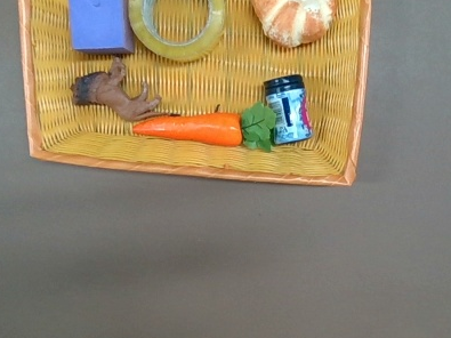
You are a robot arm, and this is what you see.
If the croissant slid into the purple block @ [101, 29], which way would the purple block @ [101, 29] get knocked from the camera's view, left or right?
left
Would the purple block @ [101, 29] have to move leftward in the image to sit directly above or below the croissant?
no
